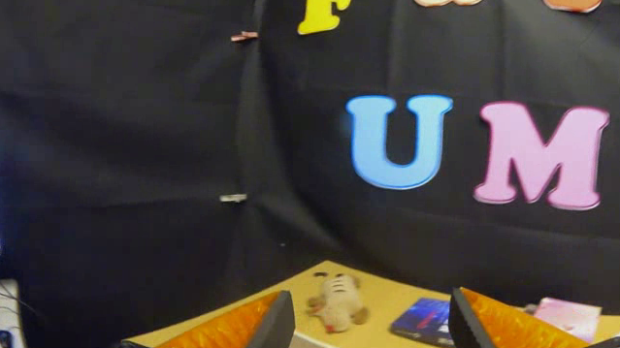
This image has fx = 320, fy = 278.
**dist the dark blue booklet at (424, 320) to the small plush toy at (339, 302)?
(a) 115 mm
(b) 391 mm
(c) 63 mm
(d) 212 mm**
(d)

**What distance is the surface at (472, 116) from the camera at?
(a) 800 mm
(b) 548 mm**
(a)

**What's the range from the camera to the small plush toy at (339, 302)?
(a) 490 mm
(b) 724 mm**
(b)

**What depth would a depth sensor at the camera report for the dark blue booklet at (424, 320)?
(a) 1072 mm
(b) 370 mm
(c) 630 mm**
(c)

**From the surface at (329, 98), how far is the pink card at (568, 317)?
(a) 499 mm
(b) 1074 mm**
(b)

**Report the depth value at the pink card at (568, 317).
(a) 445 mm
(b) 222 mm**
(a)

